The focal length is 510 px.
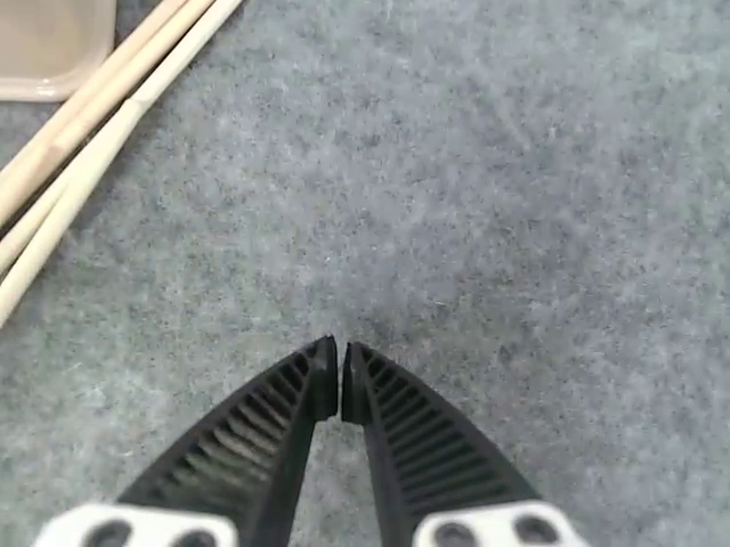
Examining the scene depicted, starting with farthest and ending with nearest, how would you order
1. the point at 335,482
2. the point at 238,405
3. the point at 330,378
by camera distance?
1. the point at 335,482
2. the point at 330,378
3. the point at 238,405

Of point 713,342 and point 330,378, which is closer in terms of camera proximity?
point 330,378

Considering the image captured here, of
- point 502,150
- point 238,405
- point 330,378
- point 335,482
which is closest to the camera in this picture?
point 238,405

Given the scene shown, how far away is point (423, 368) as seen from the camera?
0.156m

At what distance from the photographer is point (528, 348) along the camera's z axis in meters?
0.160

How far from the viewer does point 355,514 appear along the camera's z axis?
5.69 inches

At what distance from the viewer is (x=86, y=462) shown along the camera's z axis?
5.61 inches

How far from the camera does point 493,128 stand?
0.583ft

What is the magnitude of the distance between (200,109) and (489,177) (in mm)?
99

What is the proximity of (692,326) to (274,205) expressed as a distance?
0.460 feet

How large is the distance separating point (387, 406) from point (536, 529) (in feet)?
0.129

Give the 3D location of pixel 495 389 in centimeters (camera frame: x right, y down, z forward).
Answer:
(3.6, 3.5, 15.6)

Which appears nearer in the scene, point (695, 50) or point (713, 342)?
point (713, 342)

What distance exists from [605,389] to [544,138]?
0.281ft

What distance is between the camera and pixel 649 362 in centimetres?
16.2

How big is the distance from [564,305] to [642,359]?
2.9 cm

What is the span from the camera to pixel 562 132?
17.9 cm

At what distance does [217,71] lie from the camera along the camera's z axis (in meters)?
0.175

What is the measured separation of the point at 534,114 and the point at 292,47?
87 mm

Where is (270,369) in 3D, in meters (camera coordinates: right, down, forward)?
(-0.023, 0.021, 0.115)

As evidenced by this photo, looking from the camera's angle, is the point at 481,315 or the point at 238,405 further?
the point at 481,315

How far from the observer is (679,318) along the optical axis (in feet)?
0.546

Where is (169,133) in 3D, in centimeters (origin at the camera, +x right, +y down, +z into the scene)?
(-6.7, -4.6, 16.8)
